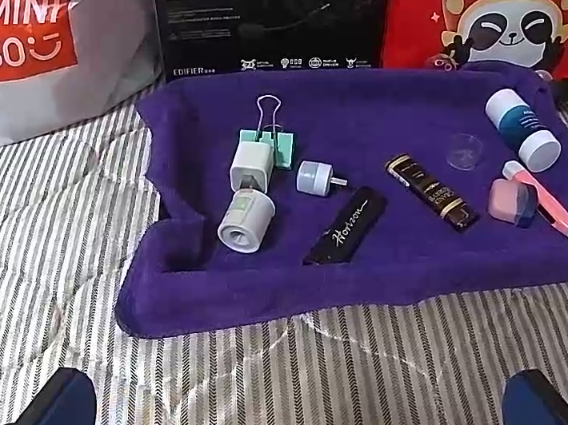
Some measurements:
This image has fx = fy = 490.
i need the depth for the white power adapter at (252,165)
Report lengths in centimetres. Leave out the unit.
33.4

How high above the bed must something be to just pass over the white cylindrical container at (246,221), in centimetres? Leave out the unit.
3.4

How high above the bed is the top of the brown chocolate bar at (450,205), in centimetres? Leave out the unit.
1.6

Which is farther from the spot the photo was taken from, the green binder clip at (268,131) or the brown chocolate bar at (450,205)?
green binder clip

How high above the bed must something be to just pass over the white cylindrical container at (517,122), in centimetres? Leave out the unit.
4.1

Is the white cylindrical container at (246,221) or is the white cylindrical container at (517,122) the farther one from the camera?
white cylindrical container at (517,122)

